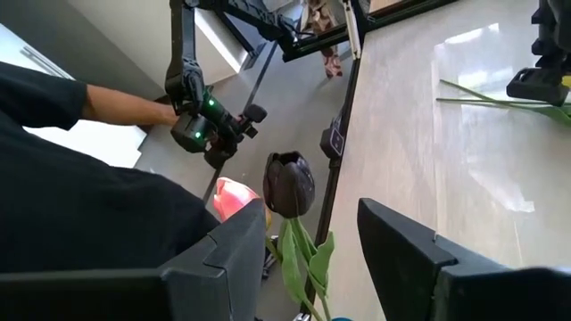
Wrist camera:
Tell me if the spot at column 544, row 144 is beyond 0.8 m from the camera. no
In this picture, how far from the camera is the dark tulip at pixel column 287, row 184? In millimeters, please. 182 mm
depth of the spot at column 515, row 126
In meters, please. 0.452 m
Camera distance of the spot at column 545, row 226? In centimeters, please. 35.8 cm
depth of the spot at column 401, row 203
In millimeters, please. 477 mm
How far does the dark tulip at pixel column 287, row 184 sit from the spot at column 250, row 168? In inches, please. 79.2 in
